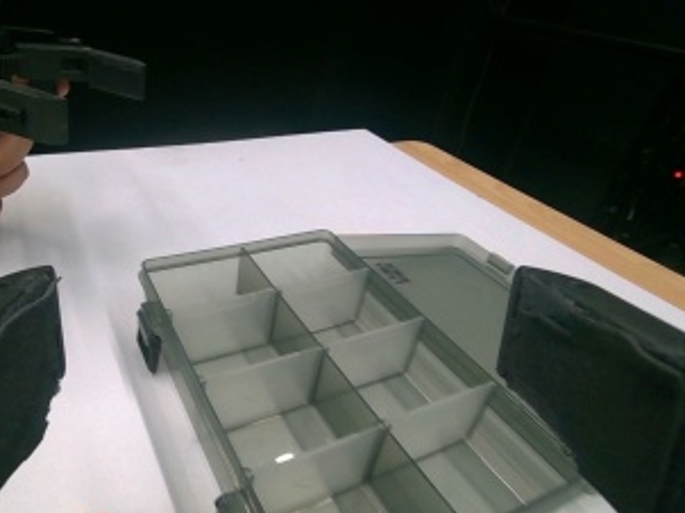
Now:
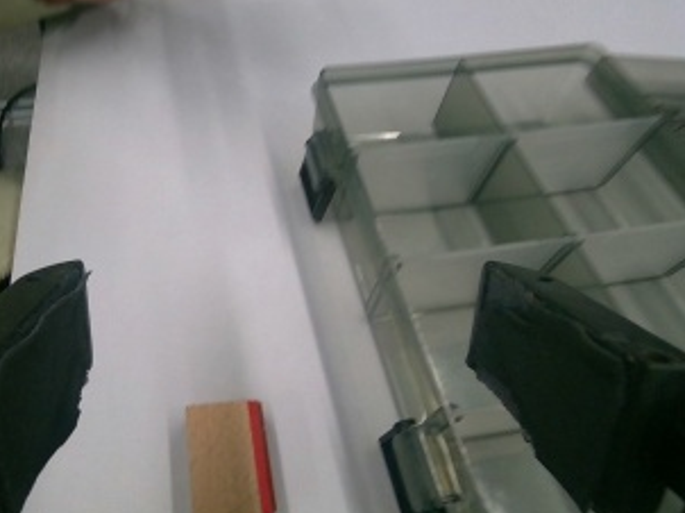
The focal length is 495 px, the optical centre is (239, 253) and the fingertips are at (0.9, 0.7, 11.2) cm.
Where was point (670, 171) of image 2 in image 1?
[384, 299]
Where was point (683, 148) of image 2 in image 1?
[387, 285]
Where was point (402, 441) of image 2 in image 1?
out of view
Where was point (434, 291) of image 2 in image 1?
[238, 405]
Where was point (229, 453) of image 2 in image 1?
out of view
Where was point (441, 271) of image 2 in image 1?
[239, 384]
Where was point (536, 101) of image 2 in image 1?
[306, 267]
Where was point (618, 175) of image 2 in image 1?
[363, 310]
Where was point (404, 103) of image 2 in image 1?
[211, 279]
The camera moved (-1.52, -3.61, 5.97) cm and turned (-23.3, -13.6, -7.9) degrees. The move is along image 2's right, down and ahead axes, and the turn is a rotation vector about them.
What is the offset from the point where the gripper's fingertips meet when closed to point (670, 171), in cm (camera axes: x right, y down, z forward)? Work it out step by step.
Same point in image 1: (384, 299)
Lens distortion: small
With the camera's turn undone = (384, 299) rotated by (23.3, 13.6, 7.9) degrees = (540, 118)
Disparity in x = 540 − 670 = -130 px
Pixels from centre = 540 − 239 = 301 px
Depth = (focal length × move right − pixels from centre × move ahead) ÷ disparity = (495 × (-1.52) − 301 × 5.97) ÷ (-130) = (-752.4 − 1796.97) ÷ (-130) = -2549.37 ÷ (-130) = 19.6 cm
Right of the camera ≈ 17.3 cm
Down from the camera ≈ -3.3 cm
From the fingertips = (right, down, depth) − fingertips = (17.3, -3.3, 19.6) − (0.9, 0.7, 11.2) = (16.4, -4.0, 8.4) cm
If I closed now, would that point be between the fingertips? no
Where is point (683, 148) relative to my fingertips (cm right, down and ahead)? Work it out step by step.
Same point in image 1: (387, 285)
Lens distortion: small
With the camera's turn undone = (387, 285) rotated by (23.3, 13.6, 7.9) degrees = (549, 102)
Disparity in x = 549 − 683 = -134 px
Pixels from centre = 549 − 239 = 310 px
Depth = (focal length × move right − pixels from centre × move ahead) ÷ disparity = (495 × (-1.52) − 310 × 5.97) ÷ (-134) = (-752.4 − 1850.7) ÷ (-134) = -2603.1 ÷ (-134) = 19.4 cm
Right of the camera ≈ 17.6 cm
Down from the camera ≈ -4.2 cm
From the fingertips = (right, down, depth) − fingertips = (17.6, -4.2, 19.4) − (0.9, 0.7, 11.2) = (16.7, -4.9, 8.2) cm
If I closed now, would that point be between the fingertips? no
